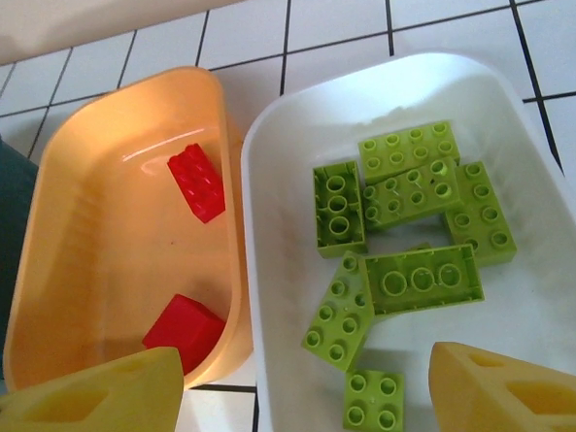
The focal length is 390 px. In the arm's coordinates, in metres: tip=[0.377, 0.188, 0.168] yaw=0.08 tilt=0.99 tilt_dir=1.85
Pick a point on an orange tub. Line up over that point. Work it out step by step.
Orange tub: at (82, 211)
Going straight down, the gripper lands at: (375, 400)
Gap right in the image ≈ -0.229 m
Gap up in the image ≈ 0.153 m
Image right, in the arm's axes = (cos(yaw), sin(yaw)) = (cos(0.08), sin(0.08)) = (0.997, 0.080)
Image up, in the arm's axes = (-sin(yaw), cos(yaw)) = (-0.080, 0.997)
Move = gap right · image right + gap up · image up = -0.229 · (0.997, 0.080) + 0.153 · (-0.080, 0.997) = (-0.241, 0.134) m
Goal = tip + move = (0.377, 0.188) + (-0.241, 0.134) = (0.136, 0.322) m
Distance to move = √((-0.241)² + 0.134²) = 0.276 m
Already lined up (within 0.02 m)? 0.276 ≥ 0.02, so no
